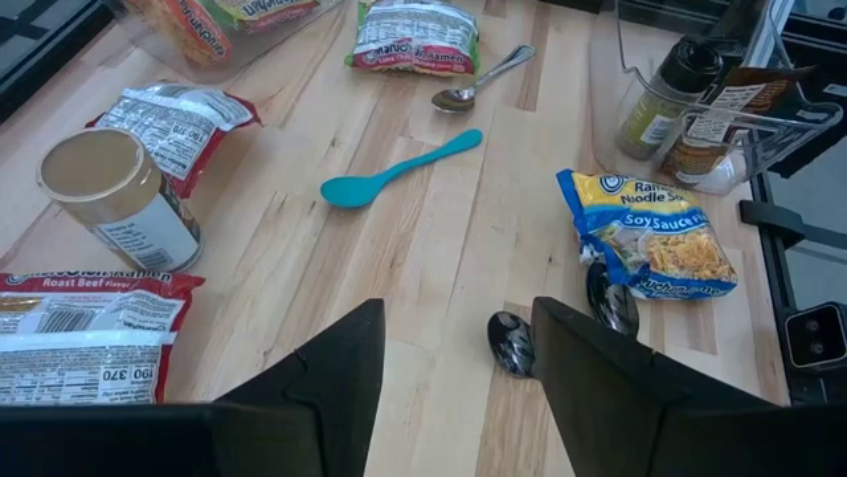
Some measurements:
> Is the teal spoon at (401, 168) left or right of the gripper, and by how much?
Approximately 34mm left.
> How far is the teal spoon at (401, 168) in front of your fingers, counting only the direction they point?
That'd be 307mm.
